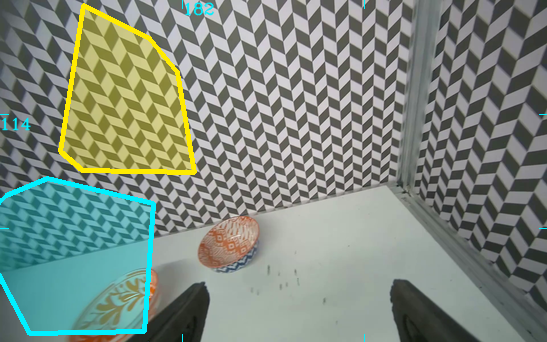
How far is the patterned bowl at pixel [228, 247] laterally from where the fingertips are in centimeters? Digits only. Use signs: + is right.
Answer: -13.0
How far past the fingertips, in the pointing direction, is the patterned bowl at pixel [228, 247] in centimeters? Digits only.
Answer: 24.0
